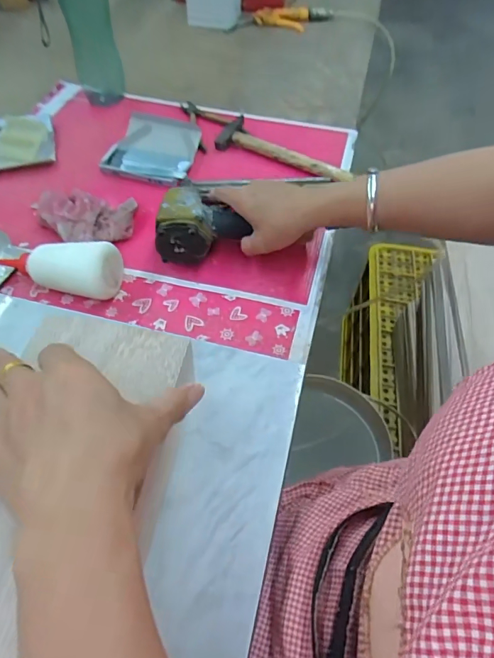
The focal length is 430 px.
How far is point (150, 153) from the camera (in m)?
0.664
